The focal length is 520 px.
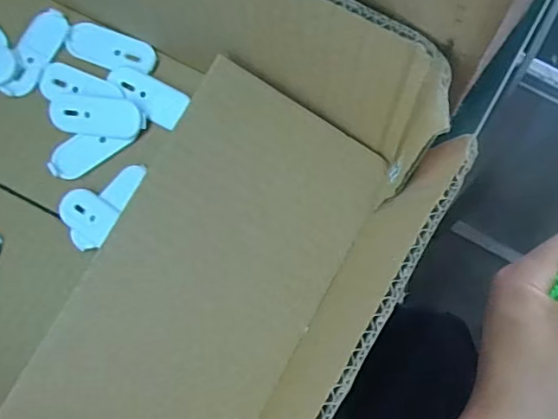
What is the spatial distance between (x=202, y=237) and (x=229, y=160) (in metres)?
0.037

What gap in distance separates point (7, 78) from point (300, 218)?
0.173m

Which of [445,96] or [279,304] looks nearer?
[445,96]

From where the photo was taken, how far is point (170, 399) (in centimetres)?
23.1

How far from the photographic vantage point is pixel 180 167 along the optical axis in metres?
0.241

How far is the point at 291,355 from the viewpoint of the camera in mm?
241

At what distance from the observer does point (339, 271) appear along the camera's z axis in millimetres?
247

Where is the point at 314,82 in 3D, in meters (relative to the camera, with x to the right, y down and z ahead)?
(0.017, -0.059, 0.248)

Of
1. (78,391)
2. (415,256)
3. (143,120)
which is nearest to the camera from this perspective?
(415,256)

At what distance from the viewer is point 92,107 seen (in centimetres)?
28.0

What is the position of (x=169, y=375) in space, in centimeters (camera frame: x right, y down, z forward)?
(-4.7, 7.2, 23.2)

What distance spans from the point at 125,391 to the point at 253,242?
84 millimetres

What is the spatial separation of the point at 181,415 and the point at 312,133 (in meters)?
0.140

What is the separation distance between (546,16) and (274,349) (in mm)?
239

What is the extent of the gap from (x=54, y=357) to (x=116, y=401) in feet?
0.103

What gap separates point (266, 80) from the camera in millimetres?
248

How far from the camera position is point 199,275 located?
0.779 feet

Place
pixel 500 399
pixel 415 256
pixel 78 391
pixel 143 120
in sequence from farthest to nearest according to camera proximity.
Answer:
pixel 143 120 > pixel 78 391 > pixel 500 399 > pixel 415 256

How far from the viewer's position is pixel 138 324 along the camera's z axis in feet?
0.758

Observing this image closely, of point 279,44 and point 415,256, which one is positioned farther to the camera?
point 279,44

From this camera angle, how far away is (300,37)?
0.245 m

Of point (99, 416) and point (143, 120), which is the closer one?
point (99, 416)

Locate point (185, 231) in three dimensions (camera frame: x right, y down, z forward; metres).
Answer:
(-0.041, 0.010, 0.239)
